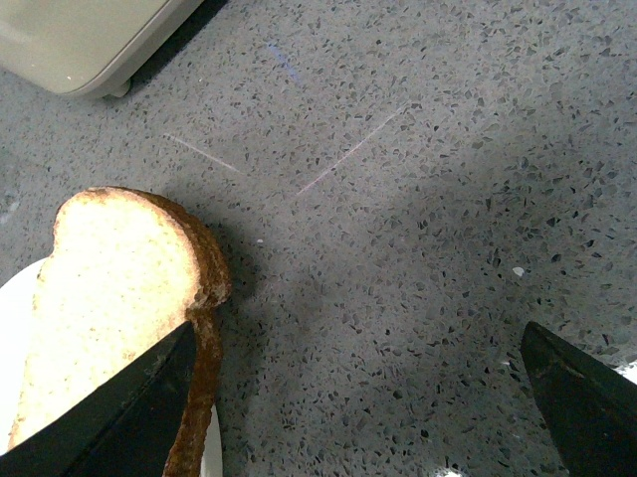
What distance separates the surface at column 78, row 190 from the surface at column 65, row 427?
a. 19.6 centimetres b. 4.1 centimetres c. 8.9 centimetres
a. 19.6 centimetres
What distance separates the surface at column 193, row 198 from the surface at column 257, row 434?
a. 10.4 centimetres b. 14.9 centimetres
a. 10.4 centimetres
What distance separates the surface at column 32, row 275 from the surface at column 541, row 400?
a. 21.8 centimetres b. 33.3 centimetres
a. 21.8 centimetres
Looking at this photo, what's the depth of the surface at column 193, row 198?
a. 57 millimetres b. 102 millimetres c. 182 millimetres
c. 182 millimetres
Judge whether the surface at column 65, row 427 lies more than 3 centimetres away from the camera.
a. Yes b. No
a. Yes
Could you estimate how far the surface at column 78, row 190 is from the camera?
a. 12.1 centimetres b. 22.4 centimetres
b. 22.4 centimetres
